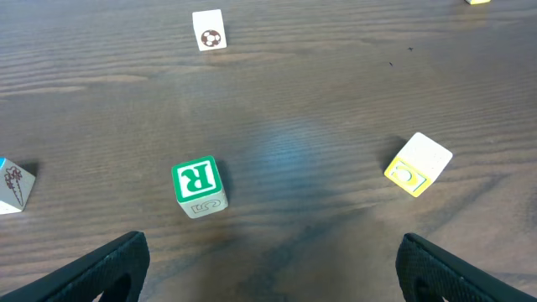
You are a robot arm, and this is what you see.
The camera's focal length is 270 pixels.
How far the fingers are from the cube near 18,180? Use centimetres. 21.8 cm
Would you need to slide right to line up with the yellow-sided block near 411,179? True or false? True
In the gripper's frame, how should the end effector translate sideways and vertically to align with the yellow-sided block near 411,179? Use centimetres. 10.4 cm to the right, then 3.4 cm down
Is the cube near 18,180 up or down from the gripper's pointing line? Down
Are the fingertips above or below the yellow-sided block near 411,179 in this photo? Below
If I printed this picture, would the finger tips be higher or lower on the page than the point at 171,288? Higher
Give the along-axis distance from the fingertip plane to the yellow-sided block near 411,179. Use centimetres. 9.8 cm
